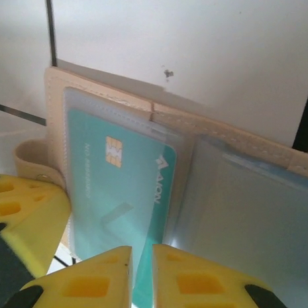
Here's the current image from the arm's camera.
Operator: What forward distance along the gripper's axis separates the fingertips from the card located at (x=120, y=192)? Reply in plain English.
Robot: Looks like 2.1 cm.
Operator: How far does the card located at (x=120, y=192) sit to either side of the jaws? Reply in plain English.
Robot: For the card located at (x=120, y=192): 0.9 cm left.
